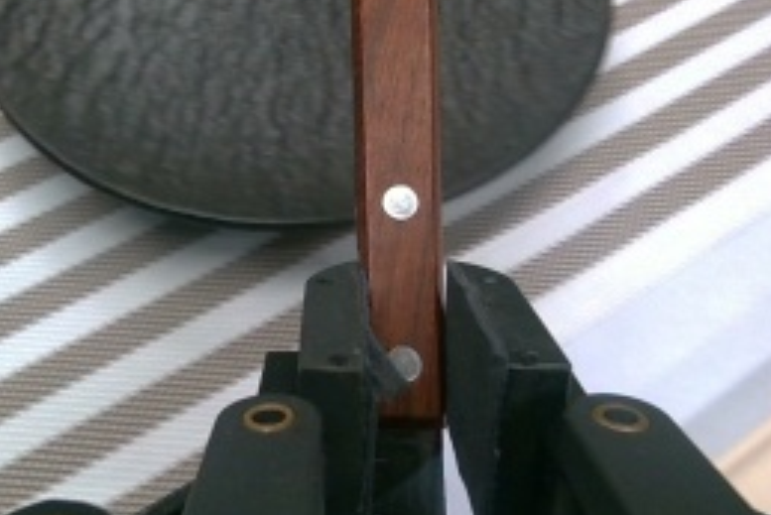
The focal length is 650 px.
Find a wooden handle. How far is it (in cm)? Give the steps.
Pixel: (397, 177)
Edges: (359, 191), (439, 189)
Apparent size = sqrt((439 - 359)**2 + (191 - 189)**2) = 80 px
Physical size ~ 1.3 cm
Distance from the camera = focal length * physical size / apparent size = 650 * 1.3 / 80 = 10.6 cm
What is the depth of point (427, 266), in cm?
10.2
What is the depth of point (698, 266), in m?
0.19
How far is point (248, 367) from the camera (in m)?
0.17
